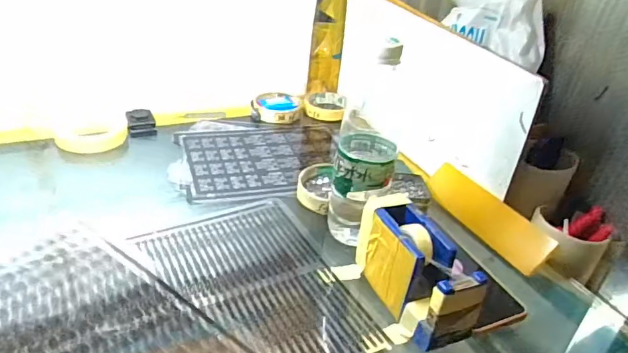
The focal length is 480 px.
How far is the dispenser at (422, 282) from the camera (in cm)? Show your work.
Edge pixels: (362, 217), (472, 331)
Physical span: about 14.8 cm
Span in pixels = sqrt((472 - 362)^2 + (331 - 217)^2) = 158 px
Depth = focal length * physical span / span in pixels = 480 * 14.8 / 158 = 45.0 cm
